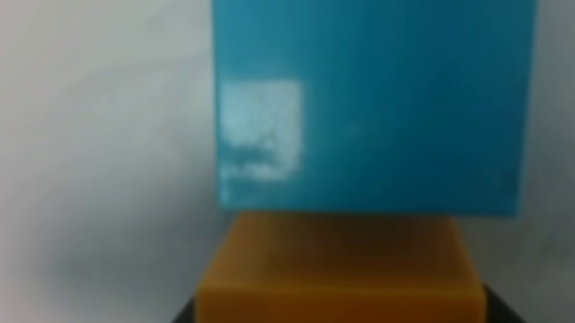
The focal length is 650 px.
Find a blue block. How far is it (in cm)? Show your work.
Pixel: (375, 20)
Opposite edges: (215, 58), (530, 58)
Apparent size = 530 - 215 = 315 px
Actual size ≈ 4.0 cm
Distance = focal length * actual size / apparent size = 650 * 4.0 / 315 = 8.3 cm
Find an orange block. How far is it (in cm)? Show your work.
Pixel: (329, 313)
Opposite edges: (197, 312), (485, 312)
Apparent size = 485 - 197 = 288 px
Actual size ≈ 4.3 cm
Distance = focal length * actual size / apparent size = 650 * 4.3 / 288 = 9.7 cm
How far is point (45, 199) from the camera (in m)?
0.147
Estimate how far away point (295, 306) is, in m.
0.095
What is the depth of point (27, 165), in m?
0.145
